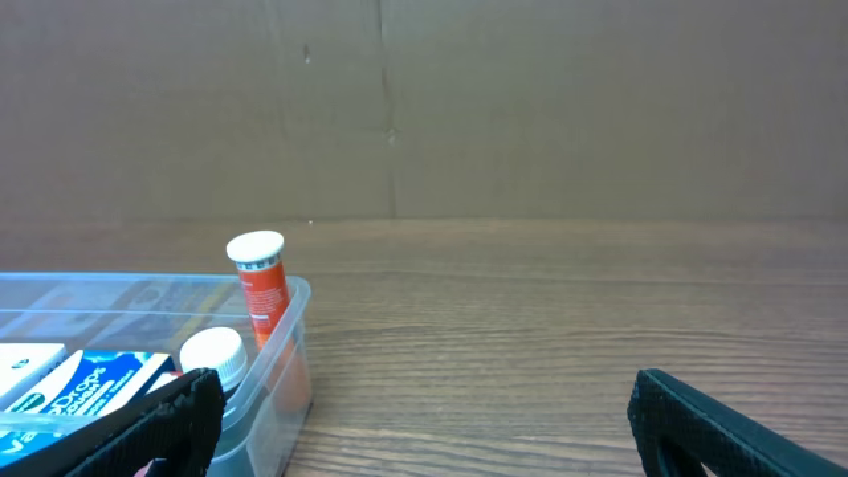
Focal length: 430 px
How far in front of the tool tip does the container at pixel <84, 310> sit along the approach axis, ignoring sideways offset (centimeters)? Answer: 21.0 centimeters
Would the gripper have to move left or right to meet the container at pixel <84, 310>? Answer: left
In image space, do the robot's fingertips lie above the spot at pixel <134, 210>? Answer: no
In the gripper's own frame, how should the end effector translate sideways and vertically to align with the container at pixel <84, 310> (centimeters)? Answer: left by 26.9 centimeters and down by 12.4 centimeters
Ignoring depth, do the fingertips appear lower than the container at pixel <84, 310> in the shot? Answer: yes
